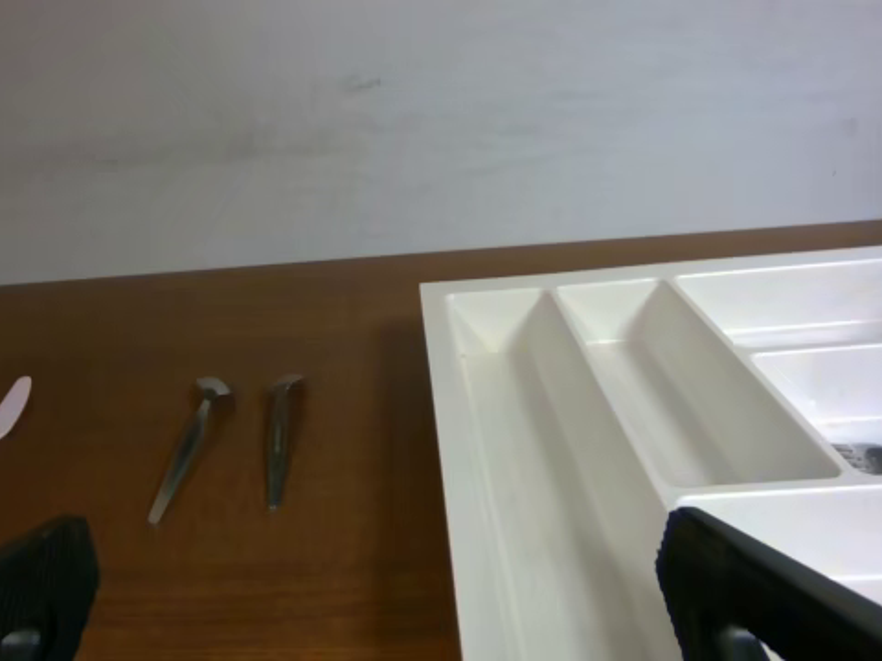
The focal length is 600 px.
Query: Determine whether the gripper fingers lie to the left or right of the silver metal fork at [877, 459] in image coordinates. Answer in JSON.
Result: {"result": "left"}
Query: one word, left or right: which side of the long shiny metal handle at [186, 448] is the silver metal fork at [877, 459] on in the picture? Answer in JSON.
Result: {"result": "right"}
